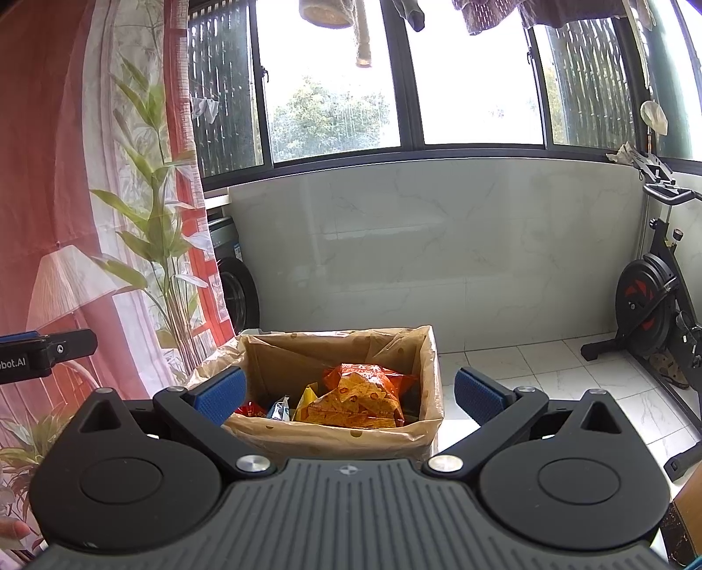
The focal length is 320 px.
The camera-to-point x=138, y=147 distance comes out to 60 centimeters.
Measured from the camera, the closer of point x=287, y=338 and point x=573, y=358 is point x=287, y=338.
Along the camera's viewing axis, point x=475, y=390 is 11 centimeters out.
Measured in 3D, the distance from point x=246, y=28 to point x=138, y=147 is 133 centimeters.
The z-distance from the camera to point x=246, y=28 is 132 centimeters.
